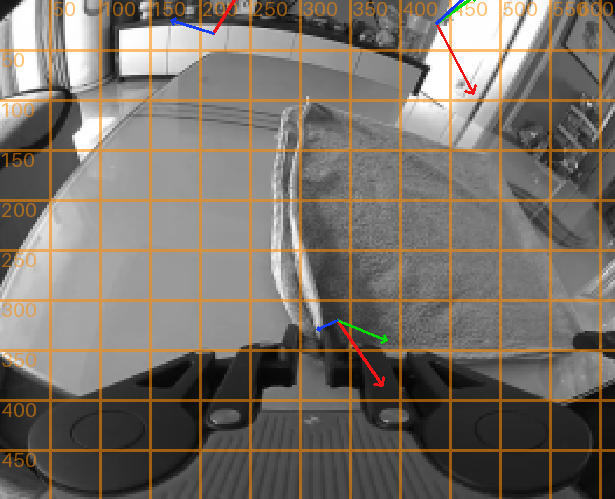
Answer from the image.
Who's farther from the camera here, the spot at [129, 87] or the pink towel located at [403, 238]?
spot at [129, 87]

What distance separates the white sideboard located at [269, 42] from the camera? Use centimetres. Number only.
124.4

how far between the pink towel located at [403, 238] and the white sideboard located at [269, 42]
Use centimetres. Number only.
158.7

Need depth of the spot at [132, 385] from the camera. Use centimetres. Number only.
6.4

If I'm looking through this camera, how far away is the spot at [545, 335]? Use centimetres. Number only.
21.8

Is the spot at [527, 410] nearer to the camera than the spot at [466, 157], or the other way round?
spot at [527, 410]

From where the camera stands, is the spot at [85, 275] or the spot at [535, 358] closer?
spot at [85, 275]

